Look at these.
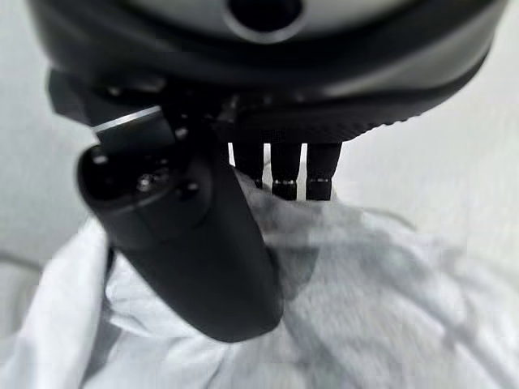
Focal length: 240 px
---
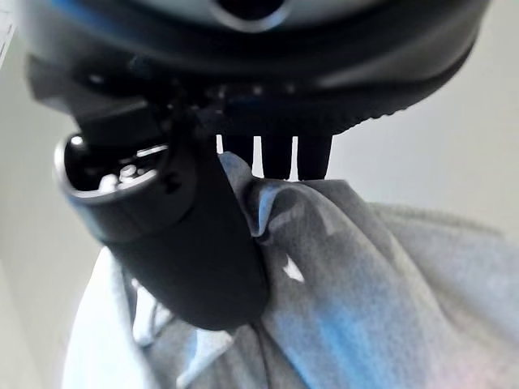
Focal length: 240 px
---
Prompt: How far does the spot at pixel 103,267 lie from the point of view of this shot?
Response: 9.9 cm

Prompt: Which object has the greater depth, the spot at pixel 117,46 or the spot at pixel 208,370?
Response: the spot at pixel 208,370

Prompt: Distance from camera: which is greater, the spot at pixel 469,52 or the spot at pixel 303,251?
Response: the spot at pixel 303,251

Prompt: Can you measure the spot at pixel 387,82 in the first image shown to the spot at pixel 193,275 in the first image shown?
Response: 7.6 cm

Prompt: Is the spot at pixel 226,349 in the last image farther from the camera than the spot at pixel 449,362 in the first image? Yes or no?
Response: no

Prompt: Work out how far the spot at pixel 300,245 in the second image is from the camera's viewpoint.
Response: 9.5 cm

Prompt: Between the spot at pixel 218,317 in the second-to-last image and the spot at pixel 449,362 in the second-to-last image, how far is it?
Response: 11.5 cm

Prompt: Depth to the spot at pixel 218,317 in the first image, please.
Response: 8.7 cm

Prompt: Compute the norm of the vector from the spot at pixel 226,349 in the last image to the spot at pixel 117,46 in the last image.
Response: 9.9 cm

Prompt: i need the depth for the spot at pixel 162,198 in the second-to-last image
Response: 5.6 cm

